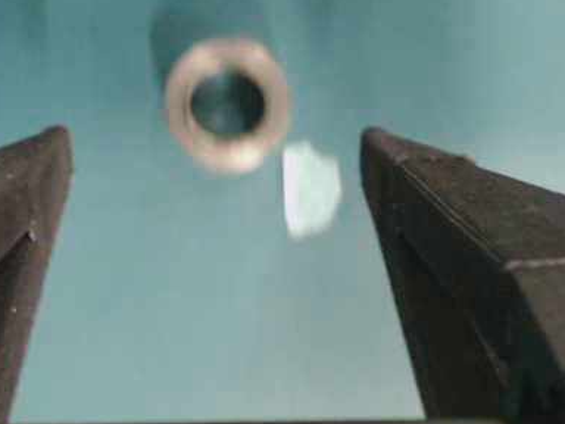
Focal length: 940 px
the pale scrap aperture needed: 1.2 centimetres
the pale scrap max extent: 1.9 centimetres
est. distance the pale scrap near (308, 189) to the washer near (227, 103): 2.6 centimetres
